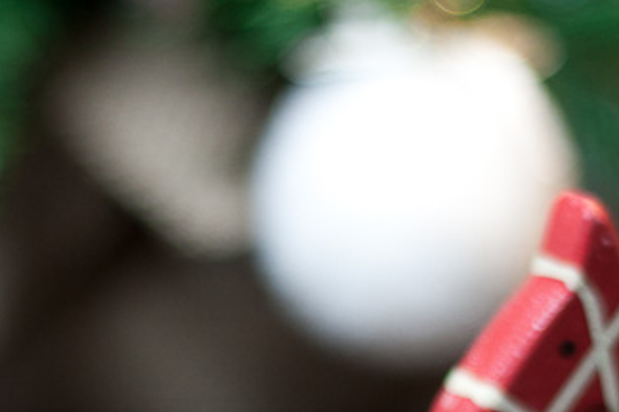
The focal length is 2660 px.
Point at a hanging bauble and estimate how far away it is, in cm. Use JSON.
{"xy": [404, 184], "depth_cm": 42.7}
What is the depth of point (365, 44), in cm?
43.0
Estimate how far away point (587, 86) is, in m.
0.43
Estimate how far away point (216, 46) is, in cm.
45.3
